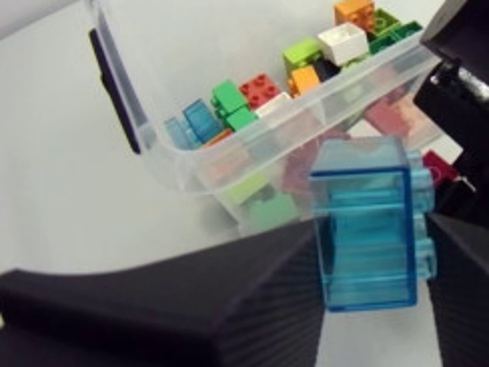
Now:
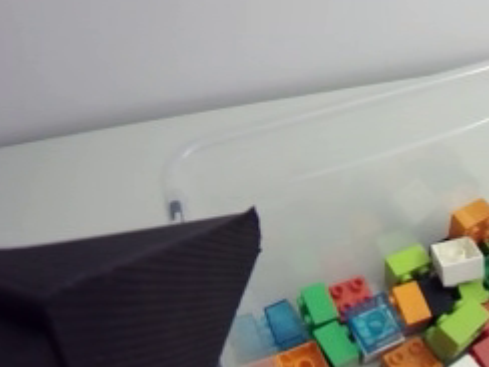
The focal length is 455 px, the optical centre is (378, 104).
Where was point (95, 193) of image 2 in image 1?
[31, 74]
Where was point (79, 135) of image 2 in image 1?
[10, 35]
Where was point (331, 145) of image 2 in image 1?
out of view
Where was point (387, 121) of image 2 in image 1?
out of view
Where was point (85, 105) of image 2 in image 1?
[11, 5]
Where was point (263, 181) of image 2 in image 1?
out of view
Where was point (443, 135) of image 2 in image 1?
out of view
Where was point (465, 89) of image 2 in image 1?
out of view
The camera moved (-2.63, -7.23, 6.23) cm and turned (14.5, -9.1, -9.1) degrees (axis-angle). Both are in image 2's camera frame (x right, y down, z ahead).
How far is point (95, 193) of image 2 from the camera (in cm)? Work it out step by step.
Same point in image 1: (31, 74)
Lens distortion: too large to triangulate
Depth ≈ 39.9 cm
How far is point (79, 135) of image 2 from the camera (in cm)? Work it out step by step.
Same point in image 1: (10, 35)
Lens distortion: too large to triangulate
Depth ≈ 46.1 cm
